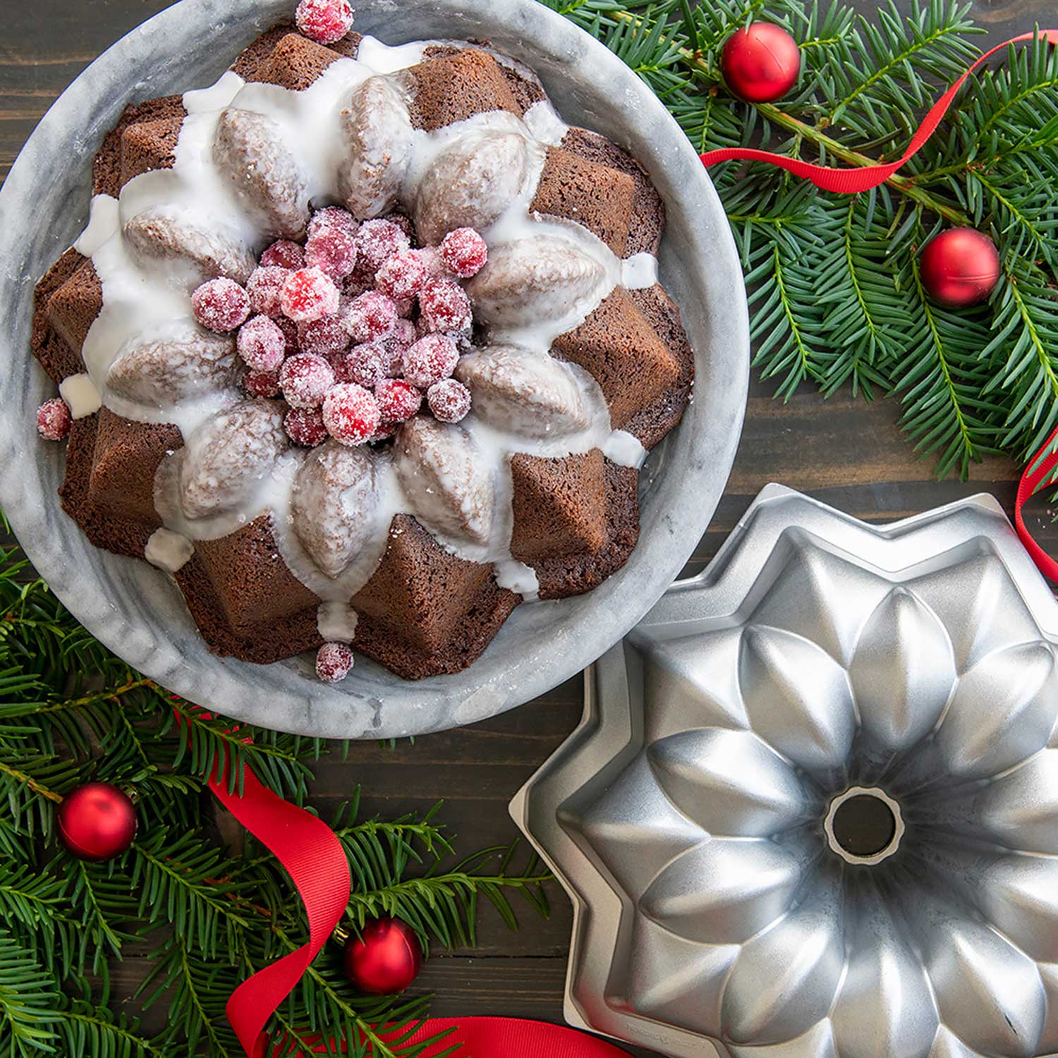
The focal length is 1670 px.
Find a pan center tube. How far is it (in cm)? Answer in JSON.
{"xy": [863, 825], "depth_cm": 66.0}
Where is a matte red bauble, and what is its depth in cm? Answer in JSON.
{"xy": [960, 268], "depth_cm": 61.9}
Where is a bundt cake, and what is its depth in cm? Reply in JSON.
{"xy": [360, 353], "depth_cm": 50.0}
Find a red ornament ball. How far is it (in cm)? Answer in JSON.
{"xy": [761, 63], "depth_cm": 60.4}
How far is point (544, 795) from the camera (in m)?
0.649
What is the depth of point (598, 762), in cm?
63.9
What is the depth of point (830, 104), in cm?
62.9
